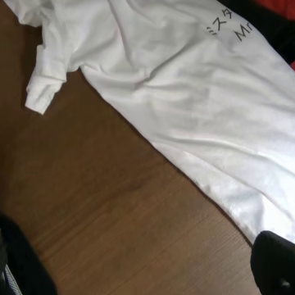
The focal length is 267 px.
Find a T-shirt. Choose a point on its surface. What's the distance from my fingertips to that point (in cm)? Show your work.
Where the fingertips would meet: at (127, 244), depth: about 9.5 cm
T-shirt: at (220, 106), depth: about 30.1 cm
Ahead = object depth - fingertip depth = 30.1 - 9.5 = 20.6 cm
Right of the fingertips: about 10.5 cm
Down from the fingertips: about -8.0 cm
Distance = sqrt(ahead^2 + right^2 + down^2) = sqrt(20.6^2 + 10.5^2 + (-8.0)^2) = 24.5 cm
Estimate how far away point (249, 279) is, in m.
0.294
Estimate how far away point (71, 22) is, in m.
0.322
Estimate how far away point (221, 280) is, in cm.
29.4
